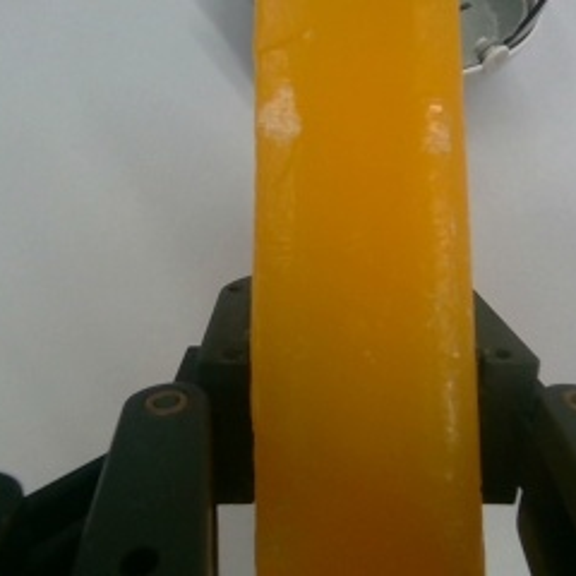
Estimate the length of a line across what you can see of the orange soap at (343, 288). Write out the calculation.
Actual size: about 2.9 cm
Opposite edges: (256, 291), (470, 284)
Size in pixels = sqrt((470 - 256)^2 + (291 - 284)^2) = 214 px
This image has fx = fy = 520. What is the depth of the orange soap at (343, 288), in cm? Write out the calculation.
Distance = focal length * actual size / size in pixels = 520 * 2.9 / 214 = 7.0 cm
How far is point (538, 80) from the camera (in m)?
0.215
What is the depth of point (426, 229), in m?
0.070
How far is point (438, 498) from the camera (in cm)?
6.8
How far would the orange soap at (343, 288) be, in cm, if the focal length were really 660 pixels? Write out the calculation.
Distance = focal length * actual size / size in pixels = 660 * 2.9 / 214 = 8.9 cm
